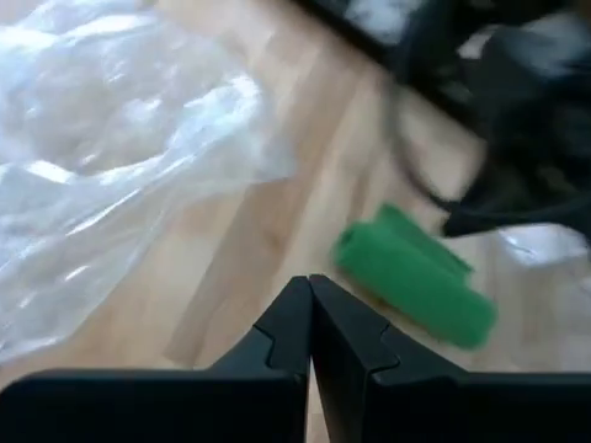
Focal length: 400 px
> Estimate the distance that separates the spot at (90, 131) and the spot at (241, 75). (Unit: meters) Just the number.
0.122
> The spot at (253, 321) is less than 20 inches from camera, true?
yes
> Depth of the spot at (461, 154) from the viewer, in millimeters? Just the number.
394
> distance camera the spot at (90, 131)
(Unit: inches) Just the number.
9.3
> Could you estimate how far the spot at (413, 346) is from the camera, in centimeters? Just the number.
6.7
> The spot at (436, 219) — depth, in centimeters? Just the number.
34.7
